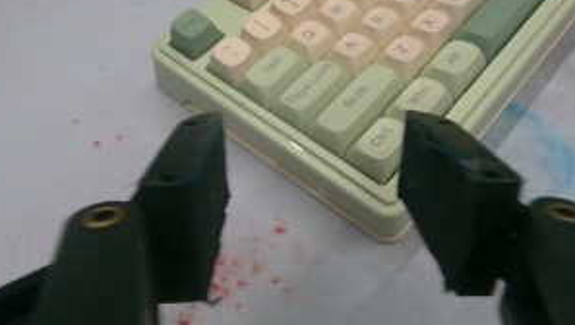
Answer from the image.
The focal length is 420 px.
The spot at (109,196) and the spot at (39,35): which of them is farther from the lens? the spot at (39,35)
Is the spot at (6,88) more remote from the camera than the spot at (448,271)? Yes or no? yes
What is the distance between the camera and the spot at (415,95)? 0.157 m
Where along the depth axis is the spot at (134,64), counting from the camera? 0.242 m
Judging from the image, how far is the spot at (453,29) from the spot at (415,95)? 0.042 m
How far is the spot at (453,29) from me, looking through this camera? 0.176 m
